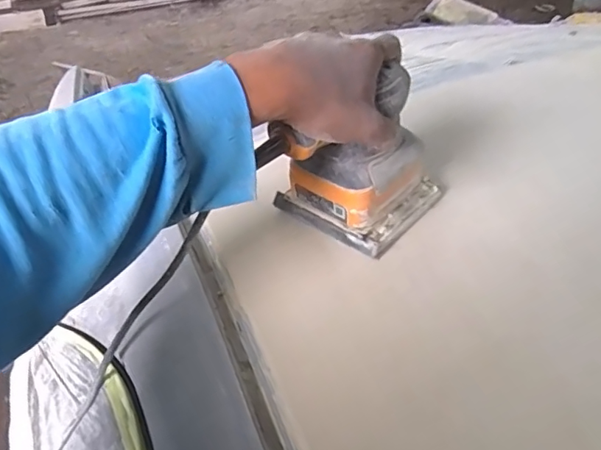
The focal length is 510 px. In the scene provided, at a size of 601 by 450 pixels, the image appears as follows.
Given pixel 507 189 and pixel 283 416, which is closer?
pixel 283 416

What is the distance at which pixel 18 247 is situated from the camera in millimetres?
262

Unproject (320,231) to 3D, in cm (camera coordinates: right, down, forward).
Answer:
(1.7, 0.6, 43.4)

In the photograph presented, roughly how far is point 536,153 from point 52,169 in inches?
17.48

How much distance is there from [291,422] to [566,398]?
17.4 centimetres

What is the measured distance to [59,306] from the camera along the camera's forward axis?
0.29 meters

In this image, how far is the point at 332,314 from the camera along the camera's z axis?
1.218 ft

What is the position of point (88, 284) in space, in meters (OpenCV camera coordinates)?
(-0.125, 0.035, 0.297)

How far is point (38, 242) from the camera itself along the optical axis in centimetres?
26.6

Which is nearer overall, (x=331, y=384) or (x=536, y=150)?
(x=331, y=384)

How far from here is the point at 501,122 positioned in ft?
1.81

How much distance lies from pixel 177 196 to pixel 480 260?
24.3 cm

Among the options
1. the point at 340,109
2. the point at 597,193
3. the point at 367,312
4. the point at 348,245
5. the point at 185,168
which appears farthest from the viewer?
the point at 597,193

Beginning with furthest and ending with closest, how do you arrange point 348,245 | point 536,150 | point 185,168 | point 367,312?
point 536,150 > point 348,245 > point 367,312 > point 185,168

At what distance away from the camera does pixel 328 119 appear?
0.32 metres

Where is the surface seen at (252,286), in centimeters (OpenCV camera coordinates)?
(-3.9, 5.0, 40.8)

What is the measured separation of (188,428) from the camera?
341mm

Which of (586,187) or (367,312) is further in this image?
(586,187)

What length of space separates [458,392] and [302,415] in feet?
0.34

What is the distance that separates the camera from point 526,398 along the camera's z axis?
0.32 meters

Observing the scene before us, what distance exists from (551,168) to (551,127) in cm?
7.7

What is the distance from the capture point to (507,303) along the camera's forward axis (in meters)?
0.37

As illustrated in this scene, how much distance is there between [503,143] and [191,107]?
1.201 ft
